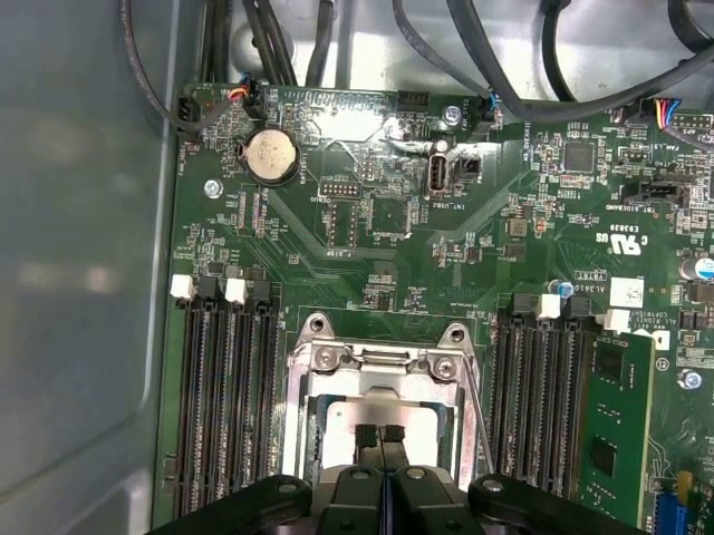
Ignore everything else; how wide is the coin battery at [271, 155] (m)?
0.021 m
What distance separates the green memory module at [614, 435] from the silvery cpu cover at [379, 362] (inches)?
3.4 in
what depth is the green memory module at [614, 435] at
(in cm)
15.2 cm
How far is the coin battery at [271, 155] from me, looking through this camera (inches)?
6.8 in
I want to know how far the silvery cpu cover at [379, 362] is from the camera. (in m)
0.171 m
